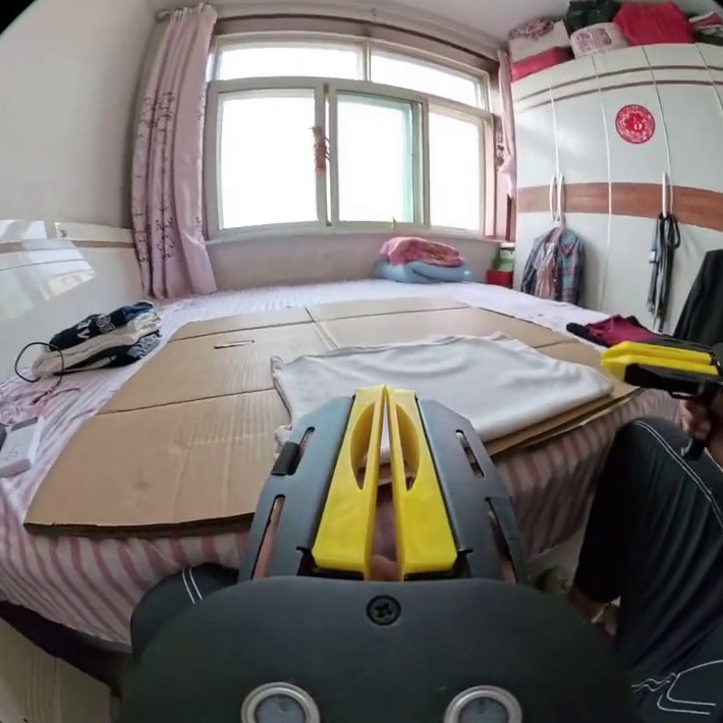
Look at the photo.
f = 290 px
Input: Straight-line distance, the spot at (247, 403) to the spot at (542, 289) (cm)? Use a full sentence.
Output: The straight-line distance between the spot at (247, 403) and the spot at (542, 289) is 321.1 centimetres.
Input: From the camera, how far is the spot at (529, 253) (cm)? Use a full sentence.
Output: The distance from the camera to the spot at (529, 253) is 320.4 centimetres.
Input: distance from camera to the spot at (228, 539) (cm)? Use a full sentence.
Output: The distance between the lens and the spot at (228, 539) is 32.7 centimetres.
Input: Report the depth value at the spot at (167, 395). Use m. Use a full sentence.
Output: In camera coordinates, the spot at (167, 395) has a depth of 0.658 metres.
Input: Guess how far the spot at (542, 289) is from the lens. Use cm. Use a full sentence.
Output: From the lens, the spot at (542, 289) is about 273.7 centimetres away.
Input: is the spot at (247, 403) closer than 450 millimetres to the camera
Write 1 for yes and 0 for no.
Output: 0
